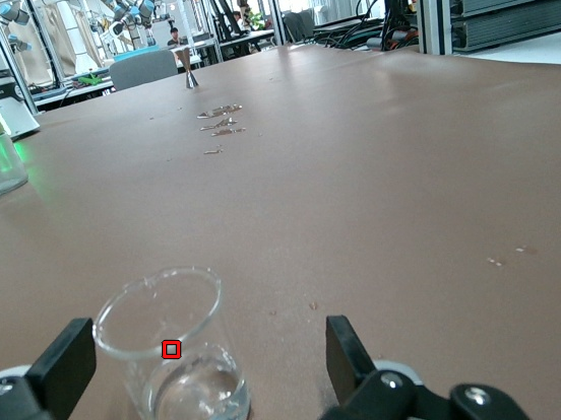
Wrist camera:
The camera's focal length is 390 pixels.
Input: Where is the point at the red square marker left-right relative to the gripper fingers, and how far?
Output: Left by 2.3 cm
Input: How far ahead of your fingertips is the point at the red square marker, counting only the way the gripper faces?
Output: 3.0 cm
